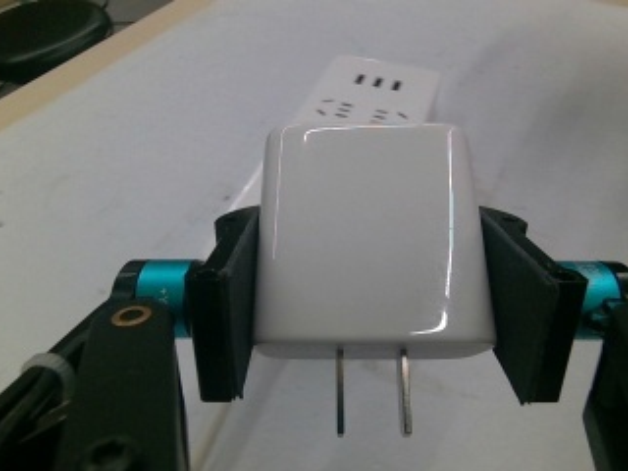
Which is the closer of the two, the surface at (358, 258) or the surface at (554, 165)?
surface at (358, 258)
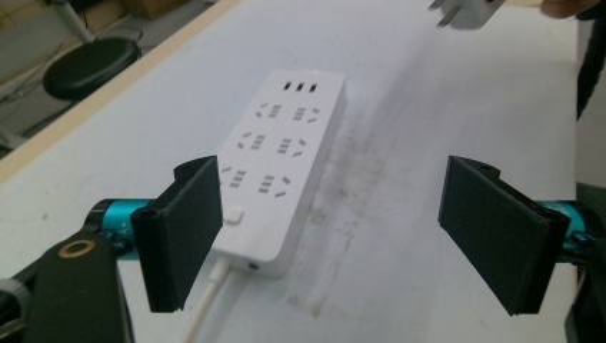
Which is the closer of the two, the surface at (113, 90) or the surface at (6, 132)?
surface at (113, 90)
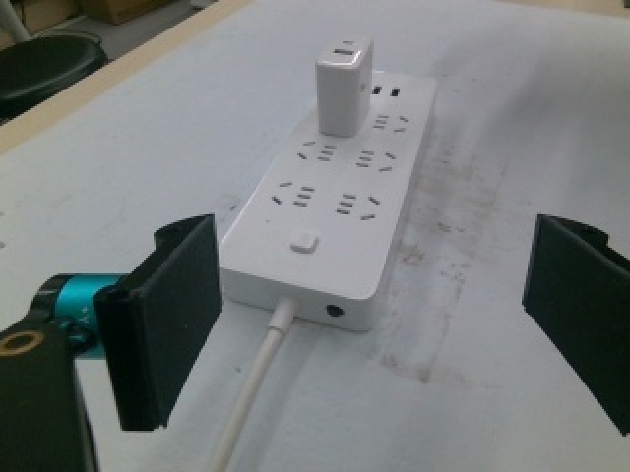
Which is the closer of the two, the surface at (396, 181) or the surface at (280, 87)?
surface at (396, 181)
